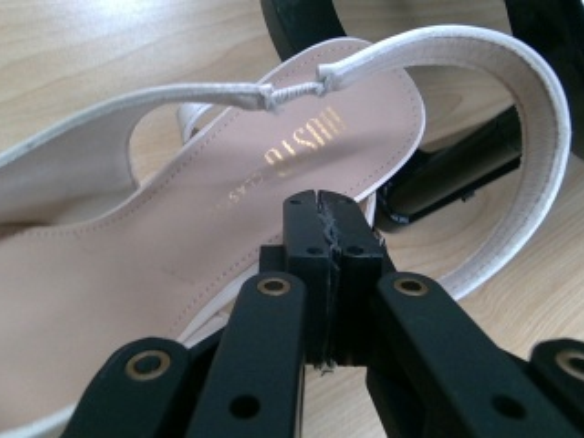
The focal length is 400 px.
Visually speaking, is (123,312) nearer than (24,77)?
Yes

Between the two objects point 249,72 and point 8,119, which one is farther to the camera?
point 249,72

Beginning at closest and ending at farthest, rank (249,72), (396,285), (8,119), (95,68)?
(396,285), (8,119), (95,68), (249,72)

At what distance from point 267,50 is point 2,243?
154 mm

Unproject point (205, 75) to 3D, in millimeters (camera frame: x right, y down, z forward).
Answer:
(-42, -69, 189)

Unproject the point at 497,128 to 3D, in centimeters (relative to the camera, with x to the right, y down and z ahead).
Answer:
(7.0, -3.1, 13.7)

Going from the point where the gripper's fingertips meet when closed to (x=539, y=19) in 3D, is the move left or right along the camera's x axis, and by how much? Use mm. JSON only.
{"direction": "right", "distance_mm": 65}

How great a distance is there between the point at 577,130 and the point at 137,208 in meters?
0.138

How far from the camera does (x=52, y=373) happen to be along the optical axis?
10.9 cm

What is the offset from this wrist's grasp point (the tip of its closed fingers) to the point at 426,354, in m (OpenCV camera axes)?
(0.013, 0.017, -0.055)

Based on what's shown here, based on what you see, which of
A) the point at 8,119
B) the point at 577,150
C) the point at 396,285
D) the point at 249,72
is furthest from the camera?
the point at 249,72

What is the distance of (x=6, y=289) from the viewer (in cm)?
11.4

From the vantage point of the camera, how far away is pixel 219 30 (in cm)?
20.3

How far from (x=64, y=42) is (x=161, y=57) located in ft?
0.134

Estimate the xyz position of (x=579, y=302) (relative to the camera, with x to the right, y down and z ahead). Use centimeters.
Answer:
(16.8, 4.9, 23.6)

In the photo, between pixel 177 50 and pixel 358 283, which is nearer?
pixel 358 283

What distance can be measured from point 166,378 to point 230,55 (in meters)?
0.180

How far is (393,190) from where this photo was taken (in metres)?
0.186

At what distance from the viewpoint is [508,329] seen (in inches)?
8.22

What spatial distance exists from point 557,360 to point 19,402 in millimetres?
123

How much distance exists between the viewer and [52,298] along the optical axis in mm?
119

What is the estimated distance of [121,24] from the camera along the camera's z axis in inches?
7.16

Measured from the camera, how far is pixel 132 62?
0.177 metres

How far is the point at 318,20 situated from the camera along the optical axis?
0.217 metres

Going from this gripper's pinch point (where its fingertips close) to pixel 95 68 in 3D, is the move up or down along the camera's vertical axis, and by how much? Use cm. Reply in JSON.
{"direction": "up", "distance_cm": 6.8}

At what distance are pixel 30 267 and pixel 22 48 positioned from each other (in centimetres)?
10.0

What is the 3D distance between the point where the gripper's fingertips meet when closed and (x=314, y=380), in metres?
0.080
